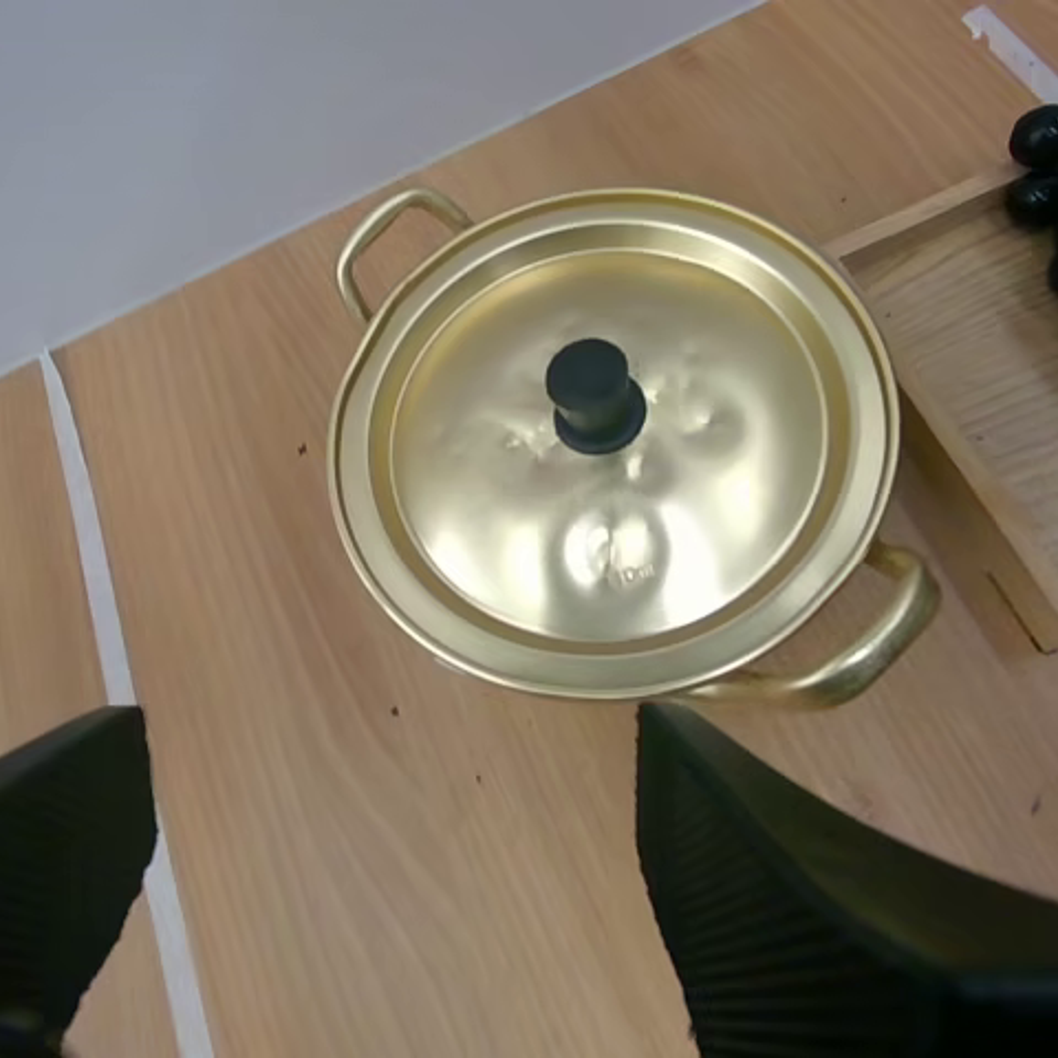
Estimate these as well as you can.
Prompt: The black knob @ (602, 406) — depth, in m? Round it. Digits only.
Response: 0.23

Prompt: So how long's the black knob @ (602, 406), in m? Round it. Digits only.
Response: 0.03

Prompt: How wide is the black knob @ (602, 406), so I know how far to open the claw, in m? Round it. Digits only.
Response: 0.02

